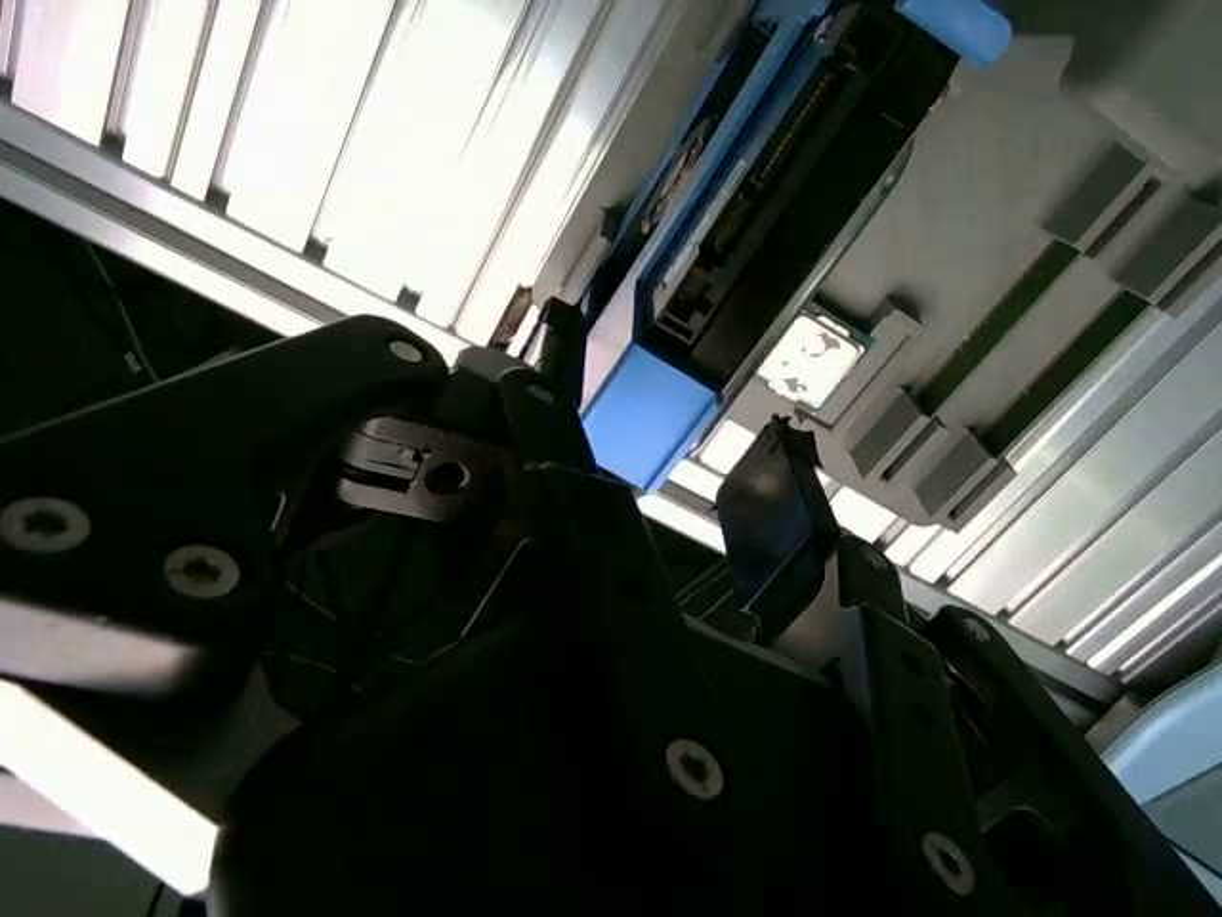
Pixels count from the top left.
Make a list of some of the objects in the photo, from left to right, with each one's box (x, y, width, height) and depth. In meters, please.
1. blue and black device: [582, 0, 428, 489], 0.125 m
2. light blue plastic object: [584, 344, 134, 147], 0.148 m
3. light blue plastic object: [1104, 665, 118, 239], 0.359 m

